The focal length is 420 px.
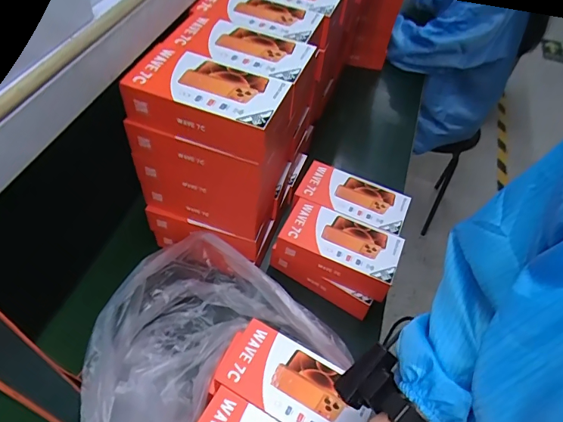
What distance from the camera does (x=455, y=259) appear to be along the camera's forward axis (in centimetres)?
44.4

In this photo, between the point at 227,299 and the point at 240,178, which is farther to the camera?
the point at 227,299

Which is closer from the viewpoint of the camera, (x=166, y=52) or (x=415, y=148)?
(x=166, y=52)

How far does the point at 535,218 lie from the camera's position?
0.364 meters

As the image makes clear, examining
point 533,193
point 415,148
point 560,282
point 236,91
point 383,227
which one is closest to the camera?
point 560,282

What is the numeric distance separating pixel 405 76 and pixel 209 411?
3.446ft

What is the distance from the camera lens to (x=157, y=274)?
1.949 feet

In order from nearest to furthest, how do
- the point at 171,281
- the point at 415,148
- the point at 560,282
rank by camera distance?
the point at 560,282
the point at 171,281
the point at 415,148

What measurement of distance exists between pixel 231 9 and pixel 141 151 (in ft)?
0.858

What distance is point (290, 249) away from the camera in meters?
0.660

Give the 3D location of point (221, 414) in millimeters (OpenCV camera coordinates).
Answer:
(-69, 234, 483)

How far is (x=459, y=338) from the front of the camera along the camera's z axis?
41.2cm

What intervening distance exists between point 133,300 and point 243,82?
1.041ft

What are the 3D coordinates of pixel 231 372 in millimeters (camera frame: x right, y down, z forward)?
(-60, 197, 513)

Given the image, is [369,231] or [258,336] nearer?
[258,336]

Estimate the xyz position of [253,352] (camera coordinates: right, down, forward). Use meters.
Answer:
(-0.036, 0.178, 0.530)

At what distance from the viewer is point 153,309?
581mm

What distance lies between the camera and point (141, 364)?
58.3cm

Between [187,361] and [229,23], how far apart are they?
1.586 feet

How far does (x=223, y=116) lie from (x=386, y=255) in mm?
332

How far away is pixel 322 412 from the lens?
49.6cm

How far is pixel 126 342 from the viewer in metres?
0.553

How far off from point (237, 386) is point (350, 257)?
24.8 cm
